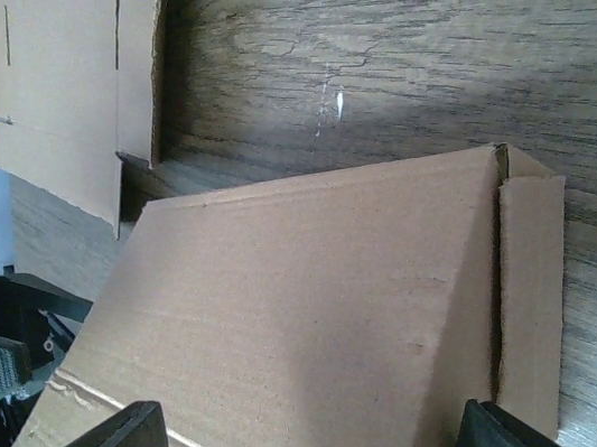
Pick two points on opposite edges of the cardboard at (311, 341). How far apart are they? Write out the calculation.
True size ≈ 19.0 cm
Edges: (76, 341), (559, 341)
Apparent size = 559 − 76 = 483 px
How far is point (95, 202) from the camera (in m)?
0.375
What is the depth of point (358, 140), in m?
0.195
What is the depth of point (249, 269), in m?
0.141
